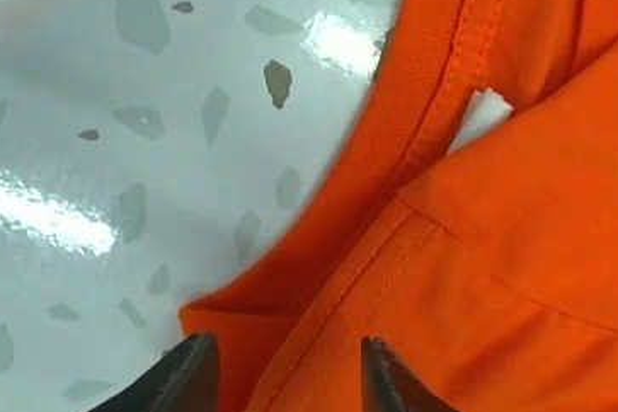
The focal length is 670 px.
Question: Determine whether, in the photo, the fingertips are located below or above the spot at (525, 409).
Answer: In the photo, the fingertips are above the spot at (525, 409).

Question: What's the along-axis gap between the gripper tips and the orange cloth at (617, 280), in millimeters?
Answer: Around 45 millimeters to go.

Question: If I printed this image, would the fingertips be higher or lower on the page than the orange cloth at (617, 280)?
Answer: In the image, the fingertips appear lower than the orange cloth at (617, 280).

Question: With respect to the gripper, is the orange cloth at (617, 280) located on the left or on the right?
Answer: Right, I think.

